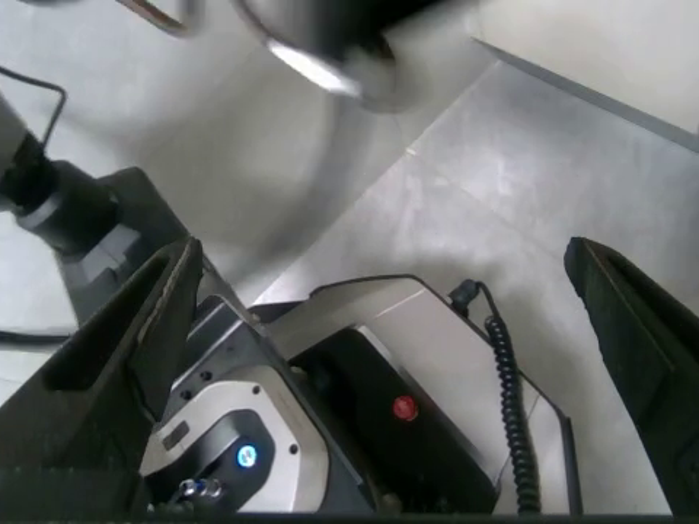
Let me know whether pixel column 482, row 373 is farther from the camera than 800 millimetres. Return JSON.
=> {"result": false}
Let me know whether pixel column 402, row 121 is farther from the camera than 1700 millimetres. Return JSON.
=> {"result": false}
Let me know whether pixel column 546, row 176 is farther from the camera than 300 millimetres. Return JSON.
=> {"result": true}
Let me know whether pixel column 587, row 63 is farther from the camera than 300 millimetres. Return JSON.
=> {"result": true}
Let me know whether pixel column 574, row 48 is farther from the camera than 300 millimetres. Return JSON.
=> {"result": true}
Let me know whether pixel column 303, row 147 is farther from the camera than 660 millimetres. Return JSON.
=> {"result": true}
